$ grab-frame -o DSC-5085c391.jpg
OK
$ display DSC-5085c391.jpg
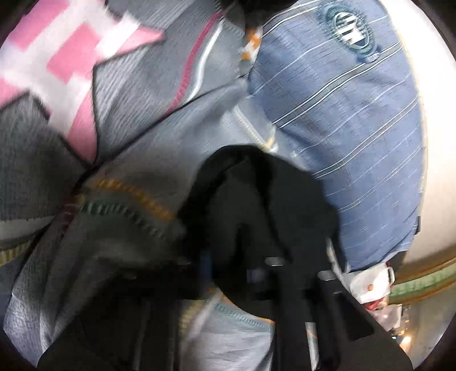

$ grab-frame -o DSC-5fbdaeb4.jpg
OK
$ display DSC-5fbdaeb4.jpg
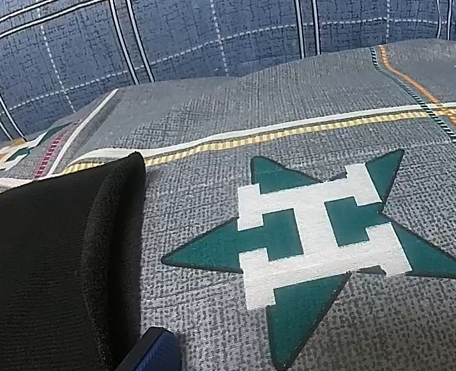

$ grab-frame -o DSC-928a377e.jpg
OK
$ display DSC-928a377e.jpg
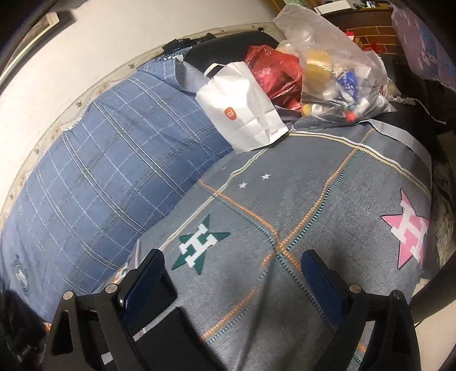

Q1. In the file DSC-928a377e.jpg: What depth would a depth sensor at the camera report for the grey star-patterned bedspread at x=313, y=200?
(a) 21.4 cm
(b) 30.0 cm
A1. a

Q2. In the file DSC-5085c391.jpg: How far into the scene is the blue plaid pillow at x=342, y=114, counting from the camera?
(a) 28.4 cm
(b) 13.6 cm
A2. a

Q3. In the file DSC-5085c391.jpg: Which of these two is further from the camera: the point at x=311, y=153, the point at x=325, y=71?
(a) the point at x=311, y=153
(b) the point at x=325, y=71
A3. a

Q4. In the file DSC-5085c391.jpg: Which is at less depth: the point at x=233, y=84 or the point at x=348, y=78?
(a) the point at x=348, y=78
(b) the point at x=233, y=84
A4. b

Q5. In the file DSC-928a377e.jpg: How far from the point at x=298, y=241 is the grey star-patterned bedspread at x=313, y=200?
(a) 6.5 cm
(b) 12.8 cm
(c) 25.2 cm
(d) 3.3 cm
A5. a

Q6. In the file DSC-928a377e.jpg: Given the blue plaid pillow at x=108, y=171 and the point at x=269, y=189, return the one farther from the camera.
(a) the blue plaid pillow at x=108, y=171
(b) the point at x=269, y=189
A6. a

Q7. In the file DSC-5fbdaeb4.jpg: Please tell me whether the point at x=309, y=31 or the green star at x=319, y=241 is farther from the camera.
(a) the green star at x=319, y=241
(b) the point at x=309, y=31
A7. b

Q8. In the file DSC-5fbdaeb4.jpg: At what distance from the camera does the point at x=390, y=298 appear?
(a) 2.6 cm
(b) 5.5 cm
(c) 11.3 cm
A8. c

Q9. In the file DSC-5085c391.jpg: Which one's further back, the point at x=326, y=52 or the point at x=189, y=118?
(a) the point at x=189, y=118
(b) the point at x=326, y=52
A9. b

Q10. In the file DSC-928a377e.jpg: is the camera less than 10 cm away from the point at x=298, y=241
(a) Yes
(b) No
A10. b

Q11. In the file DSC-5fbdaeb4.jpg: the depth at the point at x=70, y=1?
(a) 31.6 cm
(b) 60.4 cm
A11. a

